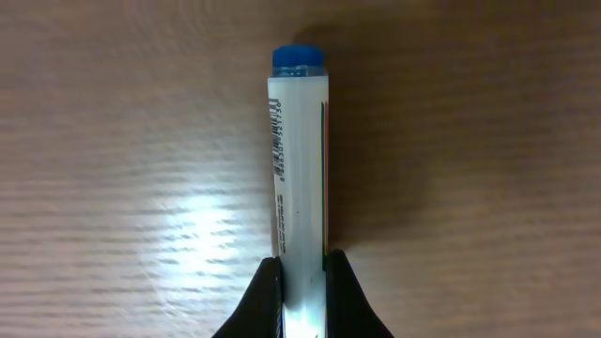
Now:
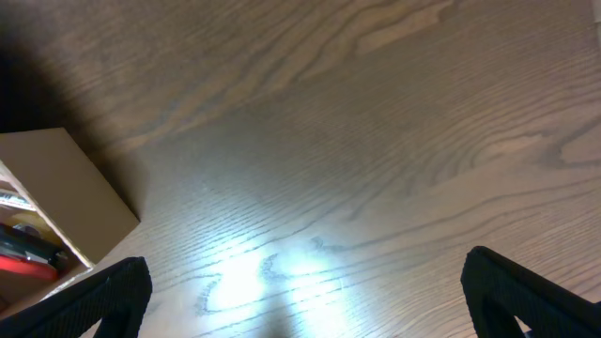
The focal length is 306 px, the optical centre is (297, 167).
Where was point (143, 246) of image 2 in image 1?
out of view
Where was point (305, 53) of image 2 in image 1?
out of view
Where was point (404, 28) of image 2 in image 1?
out of view
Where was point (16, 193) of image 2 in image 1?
out of view
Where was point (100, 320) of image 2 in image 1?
on the gripper
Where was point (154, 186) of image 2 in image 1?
out of view
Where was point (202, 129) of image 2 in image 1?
out of view
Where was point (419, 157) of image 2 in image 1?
out of view
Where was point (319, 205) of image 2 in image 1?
out of view
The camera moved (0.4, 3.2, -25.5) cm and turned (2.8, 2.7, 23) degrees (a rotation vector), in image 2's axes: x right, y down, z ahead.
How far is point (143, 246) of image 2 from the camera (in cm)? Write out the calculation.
Same point in image 1: out of view, so can't triangulate
Depth ≈ 36.3 cm
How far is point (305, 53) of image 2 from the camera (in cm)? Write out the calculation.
Same point in image 1: out of view, so can't triangulate
Depth ≈ 33.3 cm
